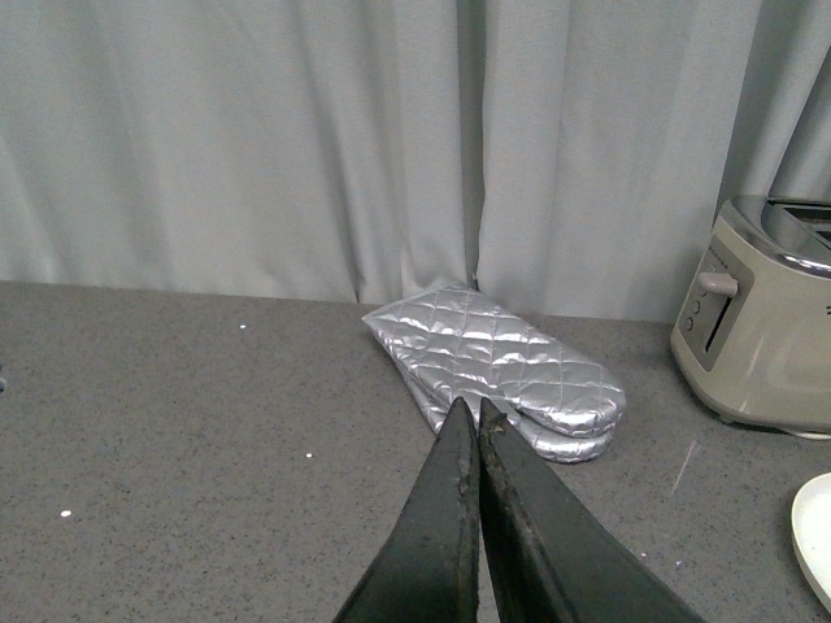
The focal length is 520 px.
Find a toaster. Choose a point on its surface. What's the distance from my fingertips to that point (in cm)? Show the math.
Where the fingertips would meet: at (467, 413), depth: about 10.2 cm
Toaster: at (751, 330), depth: about 45.9 cm
Ahead = object depth - fingertip depth = 45.9 - 10.2 = 35.7 cm
Right of the fingertips: about 29.0 cm
Down from the fingertips: about -0.9 cm
Total distance = sqrt(ahead^2 + right^2 + down^2) = sqrt(35.7^2 + 29.0^2 + (-0.9)^2) = 46.0 cm
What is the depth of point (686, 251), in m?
0.60
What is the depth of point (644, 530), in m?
0.41
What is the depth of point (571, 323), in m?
0.66
